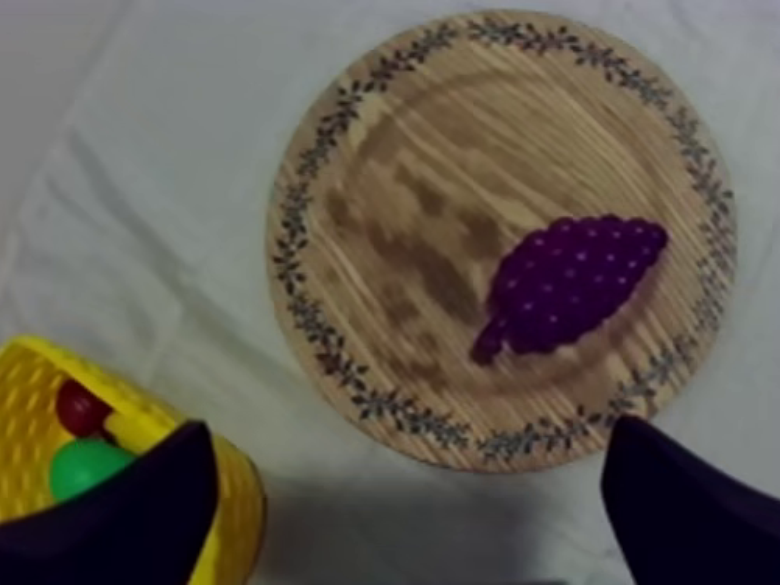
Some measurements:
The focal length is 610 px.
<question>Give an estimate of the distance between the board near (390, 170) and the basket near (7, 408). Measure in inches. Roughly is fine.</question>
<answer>~14 inches</answer>
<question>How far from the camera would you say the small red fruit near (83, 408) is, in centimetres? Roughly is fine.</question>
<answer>The small red fruit near (83, 408) sits about 42 centimetres away.</answer>
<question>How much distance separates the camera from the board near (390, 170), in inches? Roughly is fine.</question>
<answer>Its depth is about 17 inches.</answer>
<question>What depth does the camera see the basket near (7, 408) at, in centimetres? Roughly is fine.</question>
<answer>That's 39 centimetres.</answer>
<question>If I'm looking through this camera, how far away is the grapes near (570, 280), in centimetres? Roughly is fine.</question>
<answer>Looks like 35 centimetres.</answer>
